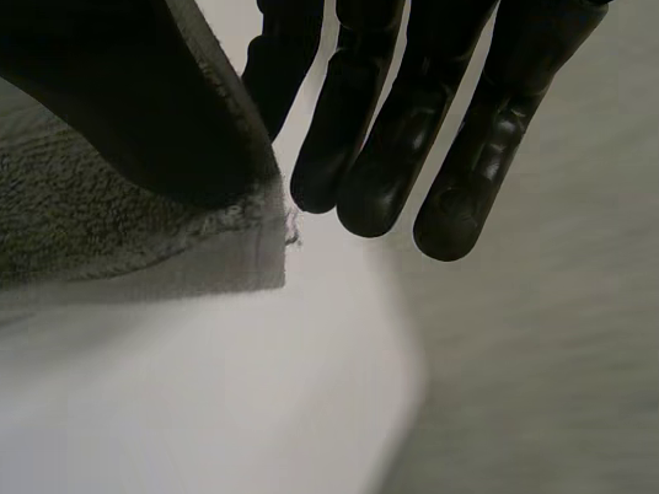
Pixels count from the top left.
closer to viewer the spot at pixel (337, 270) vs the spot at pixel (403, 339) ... The spot at pixel (337, 270).
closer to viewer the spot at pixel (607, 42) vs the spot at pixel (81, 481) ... The spot at pixel (81, 481).
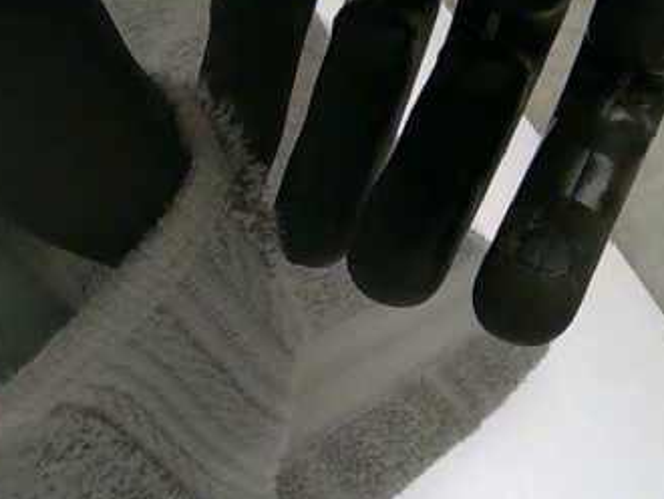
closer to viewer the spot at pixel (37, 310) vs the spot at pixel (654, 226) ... The spot at pixel (37, 310).
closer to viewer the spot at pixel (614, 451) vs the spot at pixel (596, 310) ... The spot at pixel (614, 451).
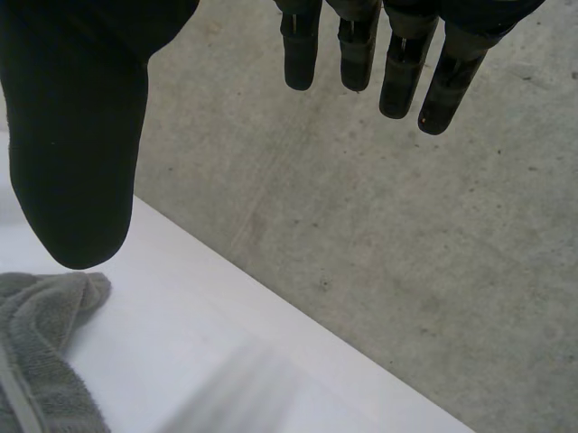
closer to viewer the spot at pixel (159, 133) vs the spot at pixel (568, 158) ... The spot at pixel (568, 158).
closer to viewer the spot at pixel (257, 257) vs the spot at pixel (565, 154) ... The spot at pixel (565, 154).
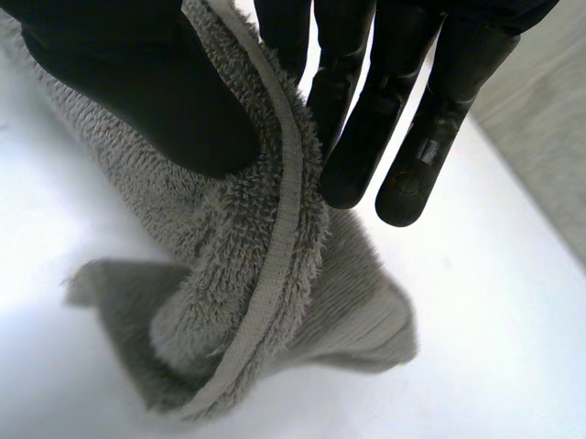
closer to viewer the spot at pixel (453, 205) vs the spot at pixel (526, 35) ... The spot at pixel (453, 205).
